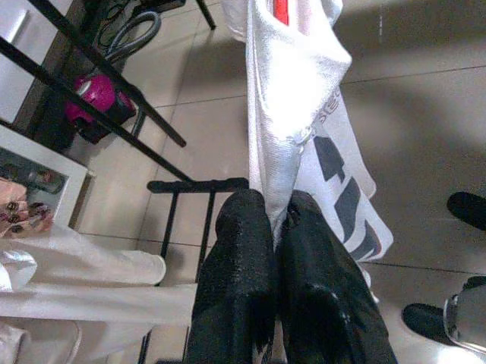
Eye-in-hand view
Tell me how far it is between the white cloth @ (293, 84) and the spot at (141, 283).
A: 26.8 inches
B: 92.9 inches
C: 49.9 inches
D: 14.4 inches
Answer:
A
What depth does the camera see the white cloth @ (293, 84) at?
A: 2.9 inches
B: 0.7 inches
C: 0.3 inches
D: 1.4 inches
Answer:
A
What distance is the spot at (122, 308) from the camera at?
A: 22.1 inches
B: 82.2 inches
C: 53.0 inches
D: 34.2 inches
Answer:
A
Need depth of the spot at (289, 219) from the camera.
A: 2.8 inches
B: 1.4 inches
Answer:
A
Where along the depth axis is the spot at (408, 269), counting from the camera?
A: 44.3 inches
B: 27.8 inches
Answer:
B
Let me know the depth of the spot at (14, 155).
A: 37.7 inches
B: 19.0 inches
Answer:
A
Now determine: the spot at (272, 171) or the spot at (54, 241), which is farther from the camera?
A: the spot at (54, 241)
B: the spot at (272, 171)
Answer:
A
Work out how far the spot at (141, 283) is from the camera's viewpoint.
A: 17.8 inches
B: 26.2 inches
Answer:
B
